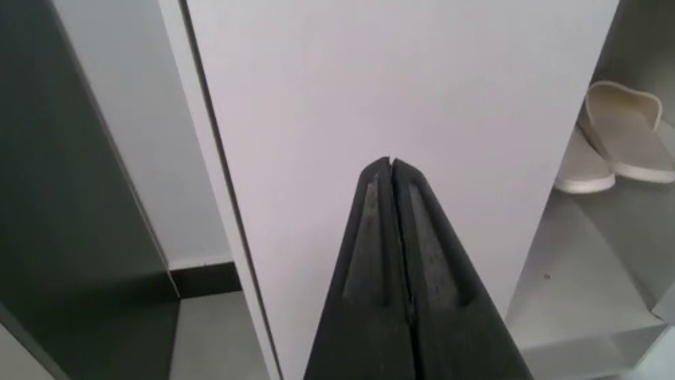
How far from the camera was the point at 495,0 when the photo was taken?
21.2 cm

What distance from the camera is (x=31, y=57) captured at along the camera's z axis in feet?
1.194

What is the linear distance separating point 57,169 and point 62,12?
150 millimetres

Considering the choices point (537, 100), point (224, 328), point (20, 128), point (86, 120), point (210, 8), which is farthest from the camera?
point (224, 328)

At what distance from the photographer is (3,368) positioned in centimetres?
34.1

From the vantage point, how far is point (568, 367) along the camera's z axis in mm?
530

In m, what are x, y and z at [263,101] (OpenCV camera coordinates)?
(-0.038, -0.046, 0.228)

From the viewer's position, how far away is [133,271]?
51.5cm

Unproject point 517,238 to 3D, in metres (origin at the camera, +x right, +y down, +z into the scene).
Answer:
(0.137, 0.037, 0.329)

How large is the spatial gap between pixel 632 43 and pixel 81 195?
23.32 inches

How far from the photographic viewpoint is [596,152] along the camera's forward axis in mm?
387

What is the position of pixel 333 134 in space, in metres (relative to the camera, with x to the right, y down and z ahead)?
(-0.002, -0.031, 0.247)

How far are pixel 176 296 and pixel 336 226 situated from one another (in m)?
0.451

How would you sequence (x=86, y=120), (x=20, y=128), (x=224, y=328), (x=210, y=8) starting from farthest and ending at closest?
(x=224, y=328)
(x=86, y=120)
(x=20, y=128)
(x=210, y=8)

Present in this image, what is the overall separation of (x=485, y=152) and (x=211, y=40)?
6.70 inches

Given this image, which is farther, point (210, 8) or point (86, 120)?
point (86, 120)

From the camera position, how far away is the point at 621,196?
1.676 feet

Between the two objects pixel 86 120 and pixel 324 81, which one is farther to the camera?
pixel 86 120

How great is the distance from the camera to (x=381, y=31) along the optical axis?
0.213m

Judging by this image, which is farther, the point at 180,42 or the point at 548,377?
the point at 548,377

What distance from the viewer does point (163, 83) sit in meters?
0.468

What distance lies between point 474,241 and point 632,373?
414 mm

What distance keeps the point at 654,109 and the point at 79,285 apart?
56.1cm
